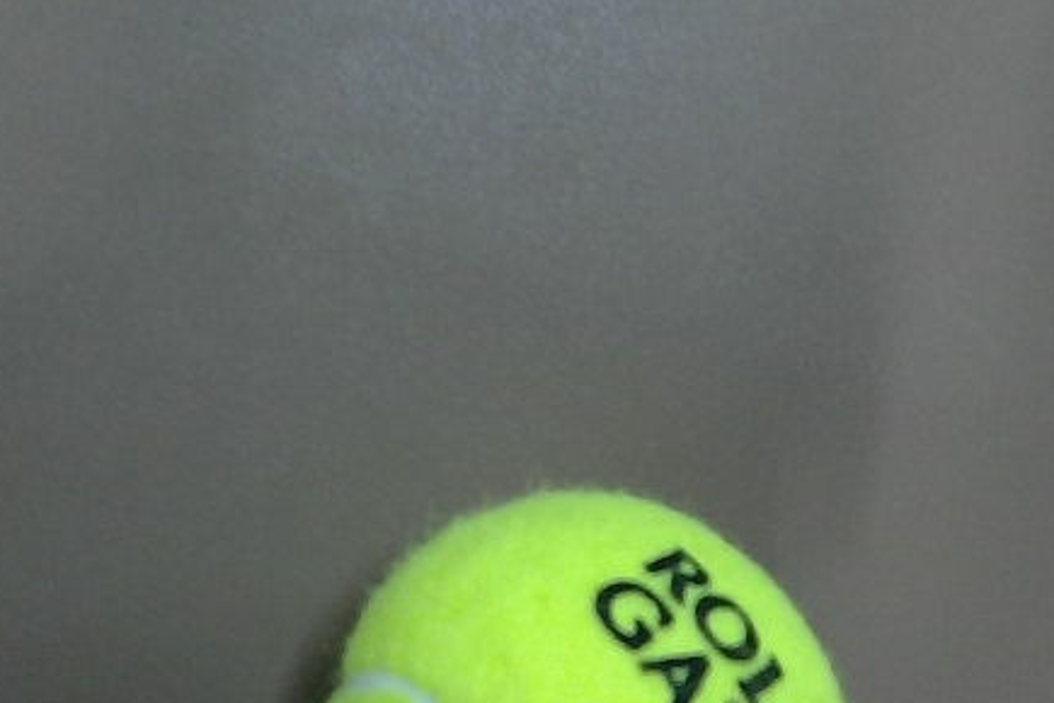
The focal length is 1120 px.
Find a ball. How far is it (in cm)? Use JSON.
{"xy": [575, 641], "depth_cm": 13.3}
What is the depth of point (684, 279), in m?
0.20
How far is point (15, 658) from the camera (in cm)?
16.9
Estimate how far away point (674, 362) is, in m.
0.19
